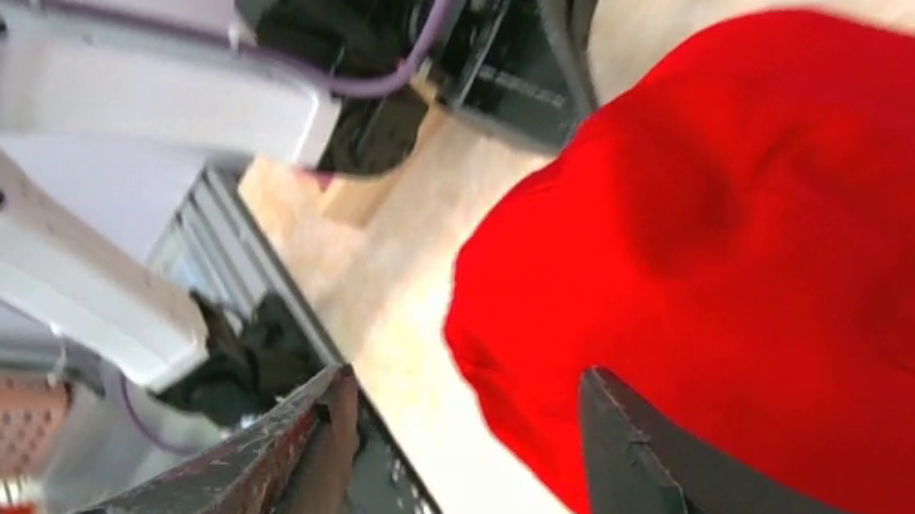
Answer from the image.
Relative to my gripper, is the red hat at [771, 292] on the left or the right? right
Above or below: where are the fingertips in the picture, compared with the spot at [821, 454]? above
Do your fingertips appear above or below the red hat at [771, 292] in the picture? below
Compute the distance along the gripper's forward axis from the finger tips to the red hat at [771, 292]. approximately 3.0 cm
